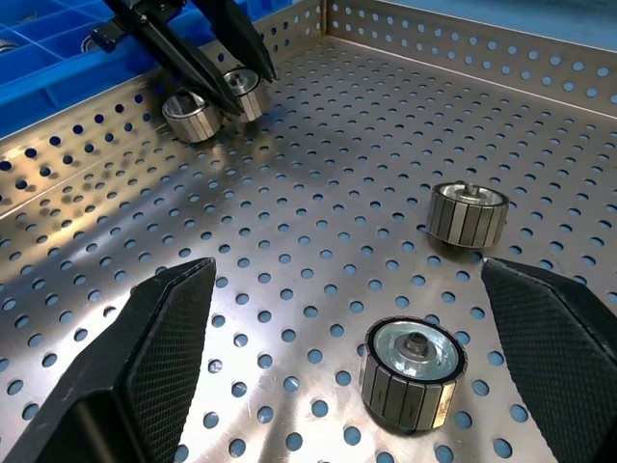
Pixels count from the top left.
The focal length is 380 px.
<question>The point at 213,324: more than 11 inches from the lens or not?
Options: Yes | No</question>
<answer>No</answer>
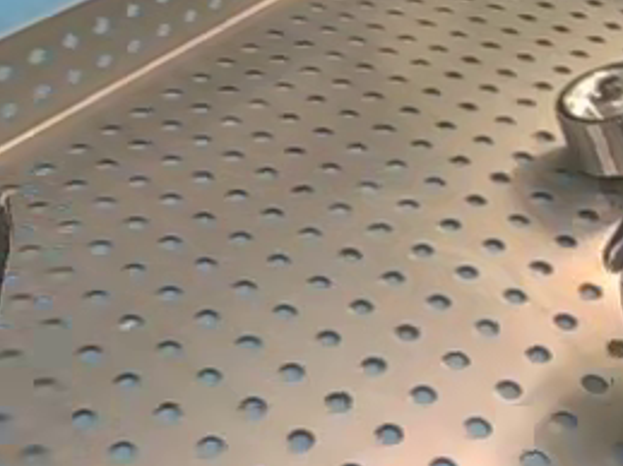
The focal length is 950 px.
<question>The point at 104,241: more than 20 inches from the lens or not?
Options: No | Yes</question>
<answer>No</answer>
